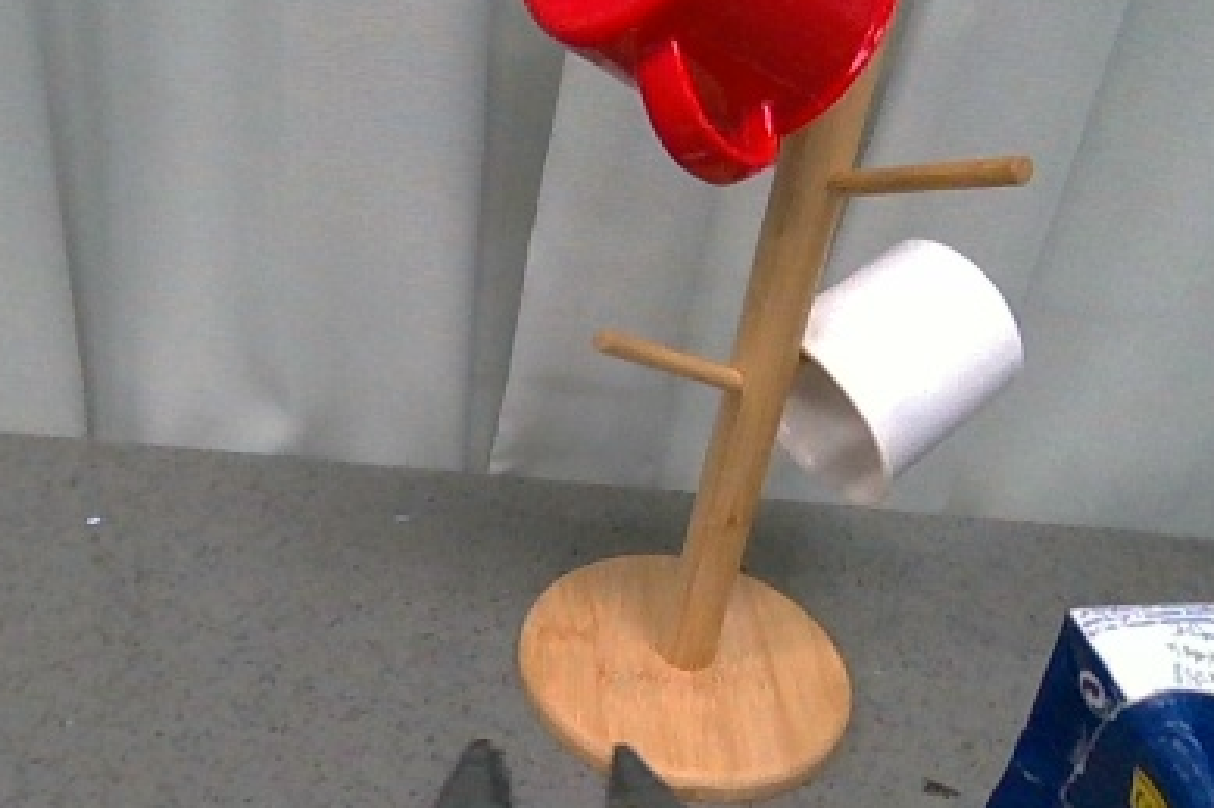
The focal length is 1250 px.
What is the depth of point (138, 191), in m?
0.55
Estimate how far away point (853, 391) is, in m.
0.40
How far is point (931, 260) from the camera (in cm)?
41.8
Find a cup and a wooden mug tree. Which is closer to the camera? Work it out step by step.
Cup: at (912, 338), depth ≈ 40.7 cm
Wooden mug tree: at (678, 656), depth ≈ 48.7 cm
Depths: 40.7 < 48.7
Answer: cup
